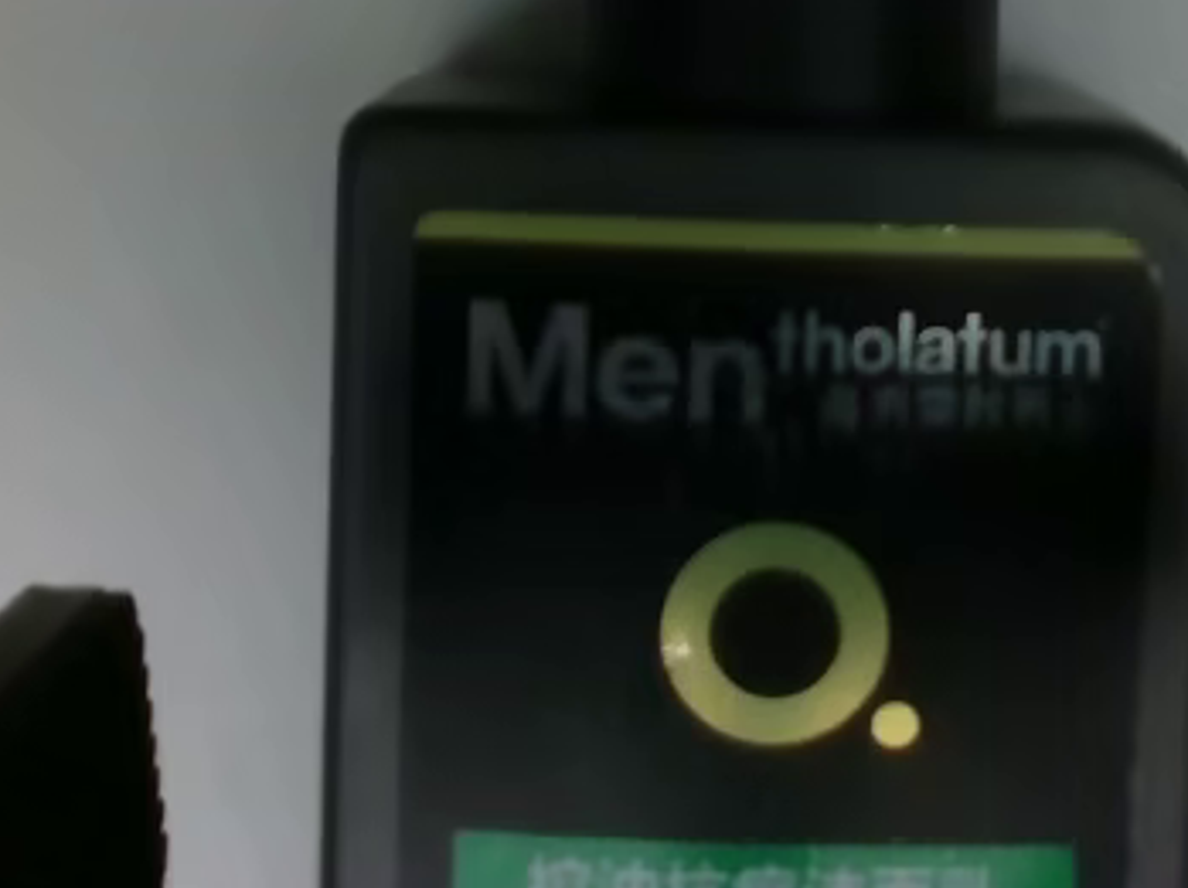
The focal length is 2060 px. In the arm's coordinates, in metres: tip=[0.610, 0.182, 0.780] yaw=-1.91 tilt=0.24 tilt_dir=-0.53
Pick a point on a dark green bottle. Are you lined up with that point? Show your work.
Dark green bottle: at (771, 522)
Going straight down, the gripper lands at: (799, 543)
Error right in the image ≈ -0.002 m
Error up in the image ≈ 0.002 m
Image right, in the arm's axes = (cos(yaw), sin(yaw)) = (cos(-1.91), sin(-1.91)) = (-0.333, -0.943)
Image up, in the arm's axes = (-sin(yaw), cos(yaw)) = (0.943, -0.333)
Move = error right × image right + error up × image up = -0.002 × (-0.333, -0.943) + 0.002 × (0.943, -0.333) = (0.003, 0.001) m
Goal = tip + move = (0.610, 0.182) + (0.003, 0.001) = (0.613, 0.183) m
Length of the move = √(0.003² + 0.001²) = 0.003 m
Lined up (within 0.02 m)? 0.003 < 0.02, so yes
